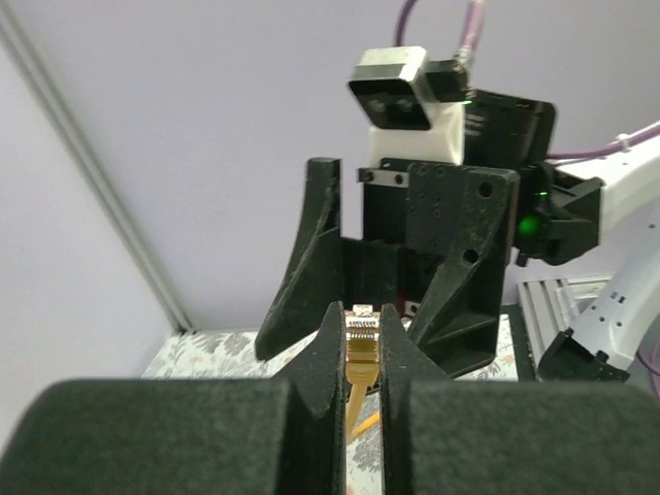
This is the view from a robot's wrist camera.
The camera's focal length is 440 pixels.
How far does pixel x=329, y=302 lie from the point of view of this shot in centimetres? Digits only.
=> 27.6
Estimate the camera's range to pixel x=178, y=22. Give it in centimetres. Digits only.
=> 68.5
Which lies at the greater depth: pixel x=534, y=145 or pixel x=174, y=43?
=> pixel x=174, y=43
